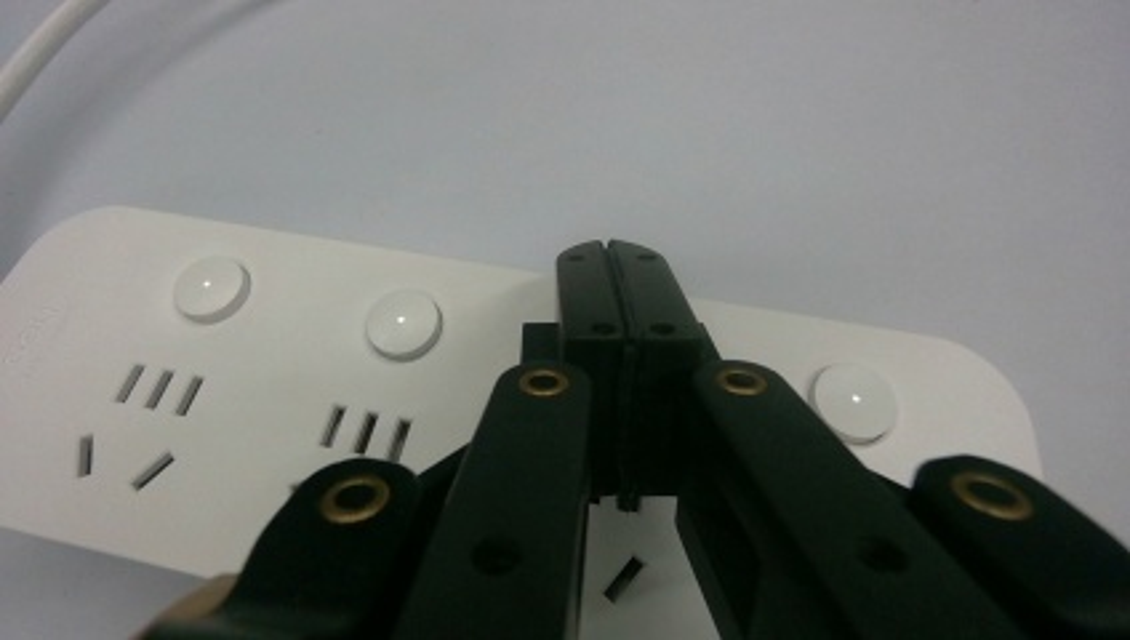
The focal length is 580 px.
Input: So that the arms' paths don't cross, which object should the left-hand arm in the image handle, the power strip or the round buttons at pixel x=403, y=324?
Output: The power strip.
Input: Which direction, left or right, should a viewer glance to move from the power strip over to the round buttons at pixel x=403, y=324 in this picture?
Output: Right.
